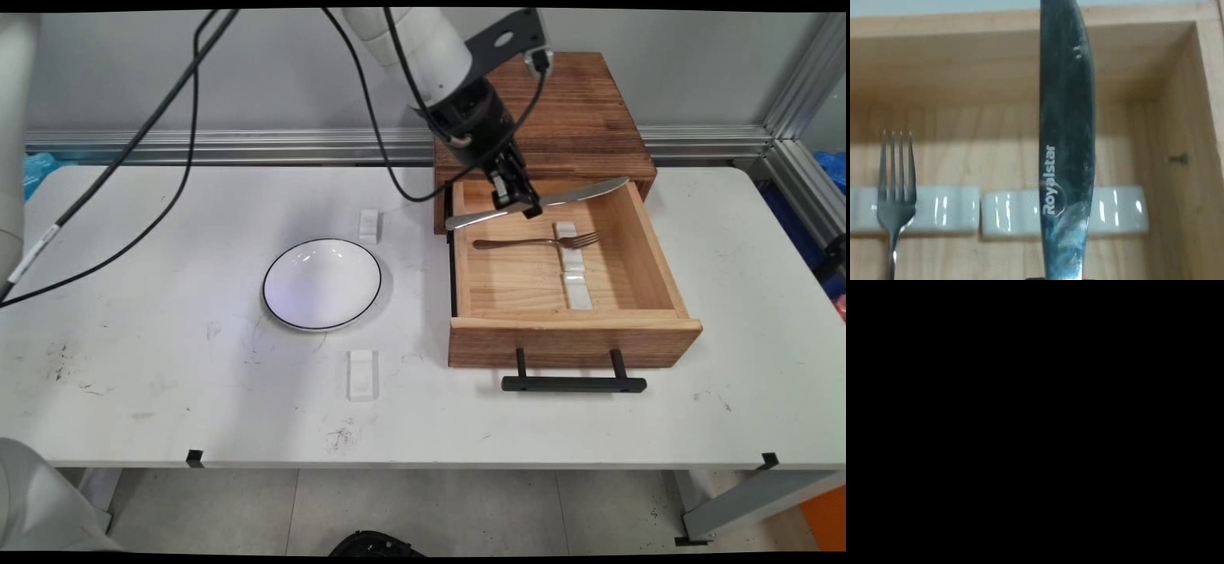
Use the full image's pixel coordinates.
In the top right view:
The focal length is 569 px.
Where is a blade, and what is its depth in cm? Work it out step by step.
Position in the image: (1065, 161)
Edges: (1039, 135), (1094, 135)
Apparent size = 1094 − 1039 = 55 px
True size ≈ 1.6 cm
Depth = focal length × true size ÷ apparent size = 569 × 1.6 ÷ 55 = 16.6 cm
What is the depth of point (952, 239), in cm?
41.2
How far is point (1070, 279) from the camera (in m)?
0.175
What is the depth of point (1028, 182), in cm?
42.4
